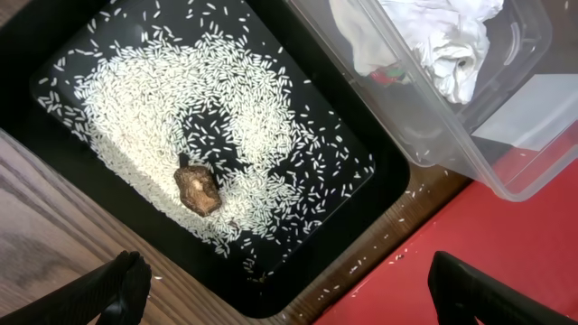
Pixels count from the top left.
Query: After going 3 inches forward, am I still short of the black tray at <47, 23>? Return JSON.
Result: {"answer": true}
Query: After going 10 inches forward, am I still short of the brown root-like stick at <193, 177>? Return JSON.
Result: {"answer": false}
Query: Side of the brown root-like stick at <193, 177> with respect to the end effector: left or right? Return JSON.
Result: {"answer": "left"}
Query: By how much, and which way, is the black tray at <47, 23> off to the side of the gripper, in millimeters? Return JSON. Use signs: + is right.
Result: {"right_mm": -154}
